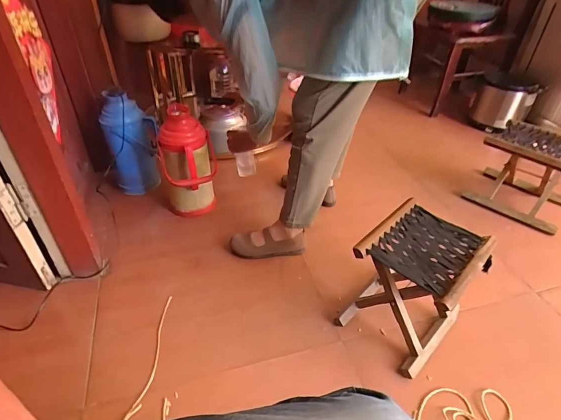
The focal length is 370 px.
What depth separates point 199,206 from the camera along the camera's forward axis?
4.055ft

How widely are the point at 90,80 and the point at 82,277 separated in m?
0.63

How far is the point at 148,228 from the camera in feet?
4.07

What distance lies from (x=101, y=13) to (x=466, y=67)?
74.03 inches

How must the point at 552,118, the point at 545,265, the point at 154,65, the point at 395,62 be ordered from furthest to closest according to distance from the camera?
the point at 552,118, the point at 154,65, the point at 545,265, the point at 395,62

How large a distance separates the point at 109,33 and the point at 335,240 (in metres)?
1.01

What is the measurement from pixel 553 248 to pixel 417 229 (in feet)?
2.06

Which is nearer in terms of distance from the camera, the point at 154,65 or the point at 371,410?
the point at 371,410

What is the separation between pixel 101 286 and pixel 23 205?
303 millimetres

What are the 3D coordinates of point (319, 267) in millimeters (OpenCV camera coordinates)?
(122, 179, 1133)

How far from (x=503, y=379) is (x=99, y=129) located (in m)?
1.36

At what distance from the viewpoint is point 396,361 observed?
876mm

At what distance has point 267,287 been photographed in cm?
103.2

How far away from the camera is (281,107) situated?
64.37 inches

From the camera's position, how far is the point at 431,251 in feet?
2.68

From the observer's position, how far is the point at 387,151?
5.066ft

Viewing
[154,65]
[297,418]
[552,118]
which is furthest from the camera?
[552,118]

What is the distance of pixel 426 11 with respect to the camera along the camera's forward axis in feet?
5.70

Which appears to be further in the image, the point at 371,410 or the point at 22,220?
the point at 22,220

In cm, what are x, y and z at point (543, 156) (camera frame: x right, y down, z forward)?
(82.9, -16.9, 116.6)

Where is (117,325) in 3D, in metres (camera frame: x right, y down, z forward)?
(-0.416, 0.296, 0.922)

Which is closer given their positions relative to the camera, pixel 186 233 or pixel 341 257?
pixel 341 257

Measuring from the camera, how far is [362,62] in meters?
0.83
